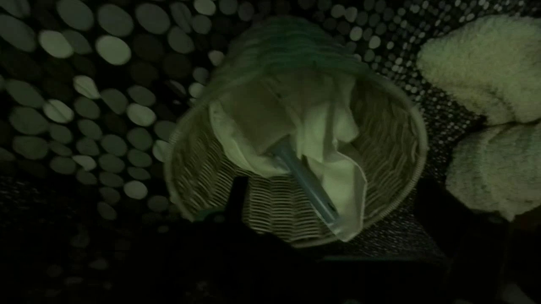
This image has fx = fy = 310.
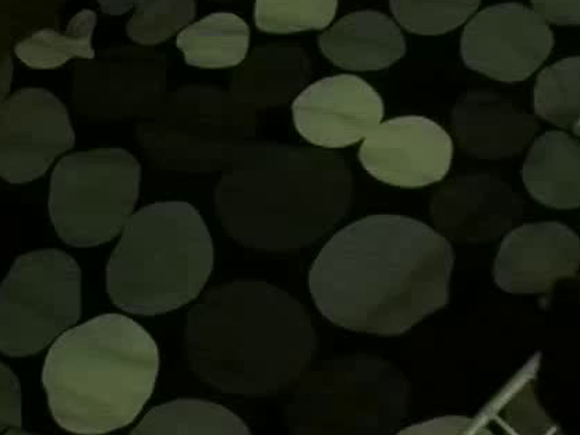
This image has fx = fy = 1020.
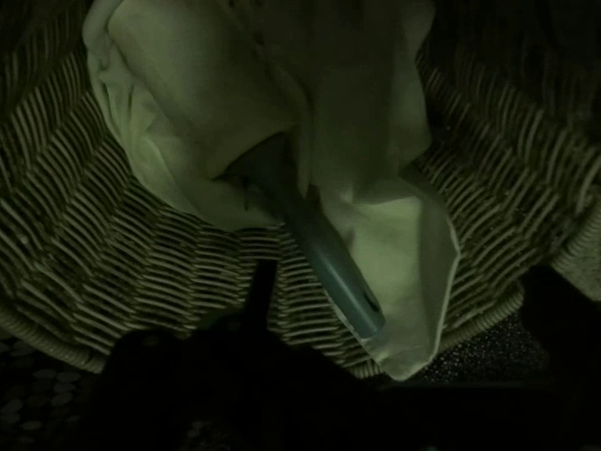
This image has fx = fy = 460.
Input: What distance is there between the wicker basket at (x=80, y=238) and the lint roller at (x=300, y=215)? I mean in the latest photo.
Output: 12.4 centimetres.
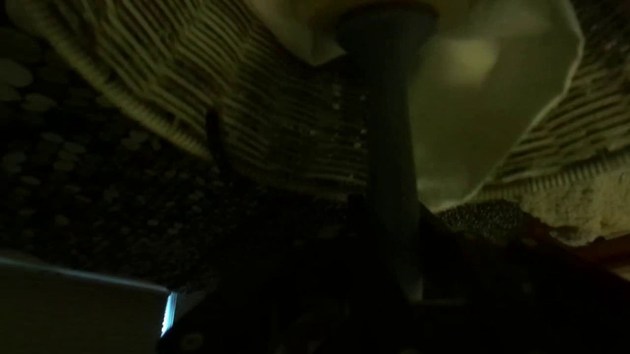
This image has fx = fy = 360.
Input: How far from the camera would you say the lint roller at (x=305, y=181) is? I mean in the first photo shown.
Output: 42.0 centimetres.
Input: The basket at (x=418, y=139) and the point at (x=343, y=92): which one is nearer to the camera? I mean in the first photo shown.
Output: The basket at (x=418, y=139).
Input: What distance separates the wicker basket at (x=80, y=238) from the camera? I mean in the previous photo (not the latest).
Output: 26.1 centimetres.
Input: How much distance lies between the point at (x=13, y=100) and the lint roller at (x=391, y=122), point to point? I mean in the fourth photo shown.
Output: 53.7 centimetres.
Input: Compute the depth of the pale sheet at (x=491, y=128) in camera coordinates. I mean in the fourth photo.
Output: 18.8 centimetres.
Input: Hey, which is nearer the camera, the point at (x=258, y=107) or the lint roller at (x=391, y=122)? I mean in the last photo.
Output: The lint roller at (x=391, y=122).
